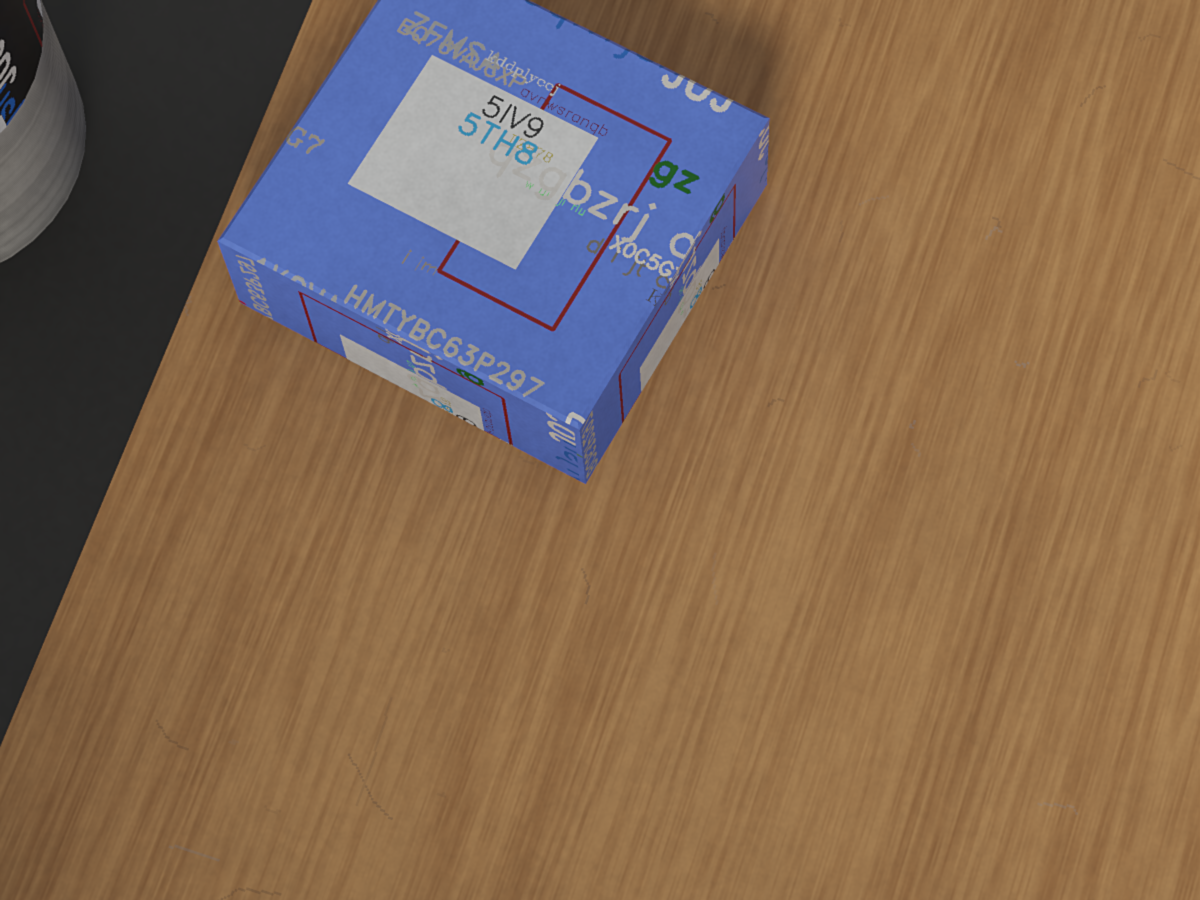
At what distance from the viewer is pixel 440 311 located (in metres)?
0.53

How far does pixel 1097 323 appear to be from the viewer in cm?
55.9

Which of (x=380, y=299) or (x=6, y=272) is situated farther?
(x=6, y=272)

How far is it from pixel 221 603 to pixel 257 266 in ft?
0.20

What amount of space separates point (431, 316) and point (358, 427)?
0.04 metres

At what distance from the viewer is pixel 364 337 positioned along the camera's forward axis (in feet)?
1.78

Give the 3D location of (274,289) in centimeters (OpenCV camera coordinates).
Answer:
(-5.9, -2.9, 54.7)

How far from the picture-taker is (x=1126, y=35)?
0.58 m

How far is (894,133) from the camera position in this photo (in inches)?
22.61

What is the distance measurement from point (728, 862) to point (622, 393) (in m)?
0.09

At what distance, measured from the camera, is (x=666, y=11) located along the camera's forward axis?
585mm

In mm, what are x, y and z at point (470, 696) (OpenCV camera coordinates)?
(-23, 44, 538)

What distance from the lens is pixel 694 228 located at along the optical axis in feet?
1.76

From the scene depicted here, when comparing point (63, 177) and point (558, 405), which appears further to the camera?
point (63, 177)

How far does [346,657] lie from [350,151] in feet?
0.30

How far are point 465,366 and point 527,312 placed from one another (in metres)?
0.01

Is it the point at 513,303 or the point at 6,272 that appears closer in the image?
the point at 513,303

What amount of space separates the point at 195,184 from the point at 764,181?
0.11 m

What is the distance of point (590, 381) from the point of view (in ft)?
1.73

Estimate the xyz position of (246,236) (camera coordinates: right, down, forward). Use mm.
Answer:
(-63, -38, 539)

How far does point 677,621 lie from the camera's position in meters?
0.54
